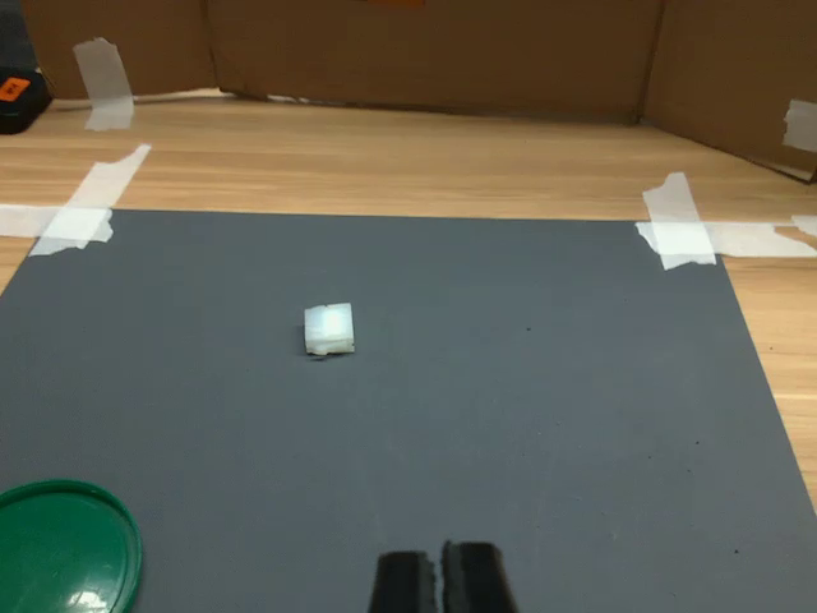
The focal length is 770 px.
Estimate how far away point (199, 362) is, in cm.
39.1
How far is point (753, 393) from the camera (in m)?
0.373
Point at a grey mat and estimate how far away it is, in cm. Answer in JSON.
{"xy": [536, 423], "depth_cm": 36.1}
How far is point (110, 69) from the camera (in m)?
0.573
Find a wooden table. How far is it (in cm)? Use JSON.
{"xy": [423, 158], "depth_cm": 53.1}
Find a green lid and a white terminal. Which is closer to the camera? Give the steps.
Green lid: at (58, 549), depth ≈ 31.2 cm
White terminal: at (329, 330), depth ≈ 39.1 cm
Compare the depths: 31.2 < 39.1
Closer to the camera: green lid
